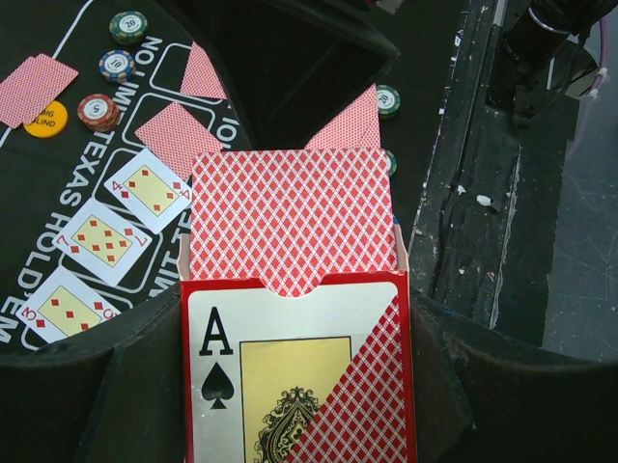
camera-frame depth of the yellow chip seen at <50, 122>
17 in
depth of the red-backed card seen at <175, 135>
17 in
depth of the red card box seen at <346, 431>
4 in
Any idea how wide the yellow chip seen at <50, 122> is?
2 in
